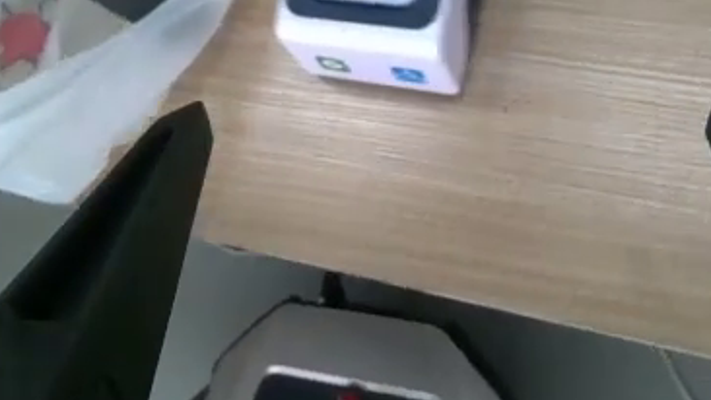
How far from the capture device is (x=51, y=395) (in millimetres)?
71

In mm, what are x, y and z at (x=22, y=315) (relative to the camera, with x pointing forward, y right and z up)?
(81, -40, -14)

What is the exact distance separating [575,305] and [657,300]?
3.8 centimetres

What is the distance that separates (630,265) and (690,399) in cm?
78.9

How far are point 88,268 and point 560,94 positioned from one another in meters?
0.289

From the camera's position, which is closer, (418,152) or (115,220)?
(115,220)

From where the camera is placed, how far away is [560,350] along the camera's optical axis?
1022mm

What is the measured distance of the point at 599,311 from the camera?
0.308 meters

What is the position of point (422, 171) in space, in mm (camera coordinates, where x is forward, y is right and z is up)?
(350, 38, 16)

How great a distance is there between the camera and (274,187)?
38.1 centimetres

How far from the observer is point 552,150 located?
327 millimetres

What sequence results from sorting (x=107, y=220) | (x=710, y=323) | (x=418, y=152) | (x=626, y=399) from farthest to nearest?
(x=626, y=399)
(x=418, y=152)
(x=710, y=323)
(x=107, y=220)

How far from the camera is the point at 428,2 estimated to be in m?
0.298

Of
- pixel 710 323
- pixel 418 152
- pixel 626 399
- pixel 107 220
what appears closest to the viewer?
pixel 107 220

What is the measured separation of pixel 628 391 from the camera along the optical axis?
97.8cm

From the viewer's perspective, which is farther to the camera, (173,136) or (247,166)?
(247,166)

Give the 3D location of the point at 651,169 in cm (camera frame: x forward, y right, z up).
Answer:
(30.8, 15.0, 1.5)

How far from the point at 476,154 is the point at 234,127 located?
15.3 cm

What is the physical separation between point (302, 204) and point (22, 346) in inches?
11.72

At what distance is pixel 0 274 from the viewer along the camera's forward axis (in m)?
1.432

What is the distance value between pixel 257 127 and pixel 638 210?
22.3 cm

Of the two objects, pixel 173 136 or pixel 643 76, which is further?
pixel 643 76

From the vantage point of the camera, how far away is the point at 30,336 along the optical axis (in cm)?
7.7
